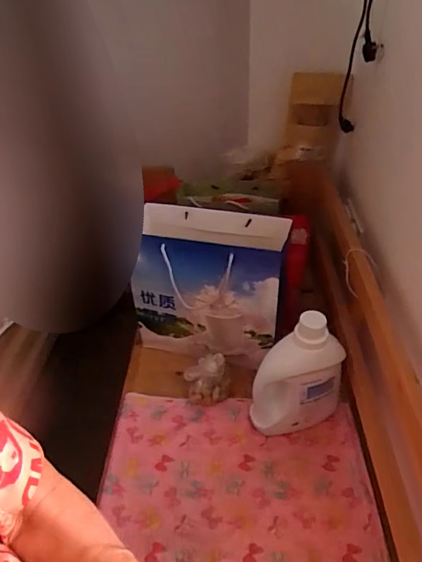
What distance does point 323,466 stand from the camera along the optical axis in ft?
2.680

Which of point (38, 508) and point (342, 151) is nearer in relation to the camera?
point (38, 508)

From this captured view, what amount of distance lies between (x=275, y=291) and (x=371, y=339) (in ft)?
0.670

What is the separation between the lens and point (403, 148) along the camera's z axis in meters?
1.336

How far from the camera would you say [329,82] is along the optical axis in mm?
1044

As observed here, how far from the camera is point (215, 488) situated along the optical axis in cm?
78.6

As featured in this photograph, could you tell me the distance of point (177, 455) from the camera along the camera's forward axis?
847mm

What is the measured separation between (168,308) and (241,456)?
1.108 ft

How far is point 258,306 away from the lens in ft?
2.891

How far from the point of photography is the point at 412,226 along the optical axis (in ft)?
4.926

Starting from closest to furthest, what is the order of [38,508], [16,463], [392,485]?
[16,463], [38,508], [392,485]

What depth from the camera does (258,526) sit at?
0.737 m

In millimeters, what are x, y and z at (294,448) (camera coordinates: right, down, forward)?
(162, 327, 845)

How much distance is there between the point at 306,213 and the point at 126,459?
67.3 cm

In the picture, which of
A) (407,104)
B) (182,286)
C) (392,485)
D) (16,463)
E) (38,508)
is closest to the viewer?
(16,463)

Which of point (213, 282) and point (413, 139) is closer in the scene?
point (213, 282)

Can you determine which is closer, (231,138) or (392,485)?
(392,485)

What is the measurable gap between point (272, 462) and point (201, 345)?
0.299 meters

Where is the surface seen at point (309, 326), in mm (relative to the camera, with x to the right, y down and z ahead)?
(172, 80, 757)

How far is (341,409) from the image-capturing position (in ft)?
2.958

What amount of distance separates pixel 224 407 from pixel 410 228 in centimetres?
98.5

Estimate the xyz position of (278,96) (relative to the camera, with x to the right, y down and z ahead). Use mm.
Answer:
(175, -482, 1131)

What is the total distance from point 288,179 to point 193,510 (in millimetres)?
817
